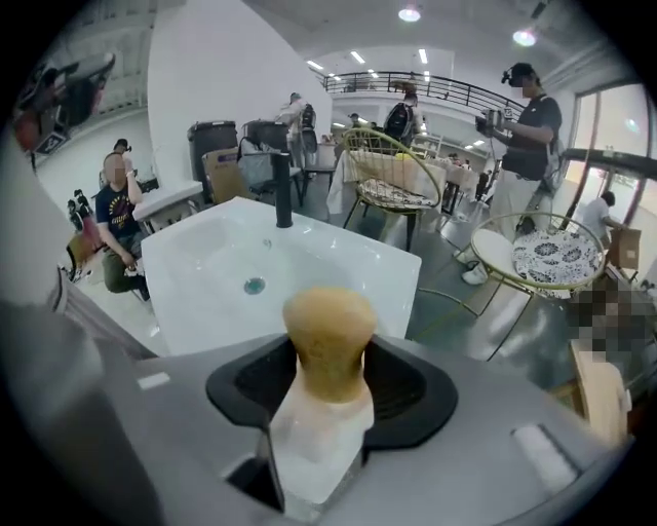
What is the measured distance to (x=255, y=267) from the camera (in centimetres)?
42.3

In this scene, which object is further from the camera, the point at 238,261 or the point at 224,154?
the point at 224,154

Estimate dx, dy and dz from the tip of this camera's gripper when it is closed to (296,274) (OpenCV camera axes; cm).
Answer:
(-8.0, -1.1, 26.6)

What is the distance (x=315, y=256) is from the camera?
13.20 inches

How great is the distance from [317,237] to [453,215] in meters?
2.743

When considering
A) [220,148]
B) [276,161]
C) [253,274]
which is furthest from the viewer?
[220,148]

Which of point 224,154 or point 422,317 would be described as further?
point 224,154

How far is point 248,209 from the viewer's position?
491 mm

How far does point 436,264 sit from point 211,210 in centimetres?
151.2

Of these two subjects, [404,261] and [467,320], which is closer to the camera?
[404,261]

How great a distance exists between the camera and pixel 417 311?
826 millimetres

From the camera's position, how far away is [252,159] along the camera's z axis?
1.077 m

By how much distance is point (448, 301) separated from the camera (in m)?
0.869

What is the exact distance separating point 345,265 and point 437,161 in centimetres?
238.4

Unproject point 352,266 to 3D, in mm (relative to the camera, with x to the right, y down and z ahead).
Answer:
(42, 17, 306)

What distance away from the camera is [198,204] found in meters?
0.849

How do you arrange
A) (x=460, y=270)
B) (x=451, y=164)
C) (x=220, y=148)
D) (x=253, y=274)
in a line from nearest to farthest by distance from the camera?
1. (x=253, y=274)
2. (x=460, y=270)
3. (x=220, y=148)
4. (x=451, y=164)

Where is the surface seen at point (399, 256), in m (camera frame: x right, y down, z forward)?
(0.154, -0.004, 0.330)

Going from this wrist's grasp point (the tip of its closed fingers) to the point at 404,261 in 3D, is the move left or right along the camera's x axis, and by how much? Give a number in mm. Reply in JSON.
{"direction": "right", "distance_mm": 167}

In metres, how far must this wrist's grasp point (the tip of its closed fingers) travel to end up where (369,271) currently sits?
0.206

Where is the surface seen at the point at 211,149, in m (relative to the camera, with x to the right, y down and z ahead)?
(-1.361, -1.236, 1.276)

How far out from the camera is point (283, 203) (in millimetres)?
364

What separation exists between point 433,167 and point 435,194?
14.4 centimetres

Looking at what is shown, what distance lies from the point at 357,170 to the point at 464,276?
1.159 m

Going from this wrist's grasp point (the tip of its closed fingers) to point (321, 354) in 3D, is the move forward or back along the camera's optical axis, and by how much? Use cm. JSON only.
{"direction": "back", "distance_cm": 2.5}

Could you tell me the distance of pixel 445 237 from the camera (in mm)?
1515

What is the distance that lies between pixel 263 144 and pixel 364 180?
46.45 inches
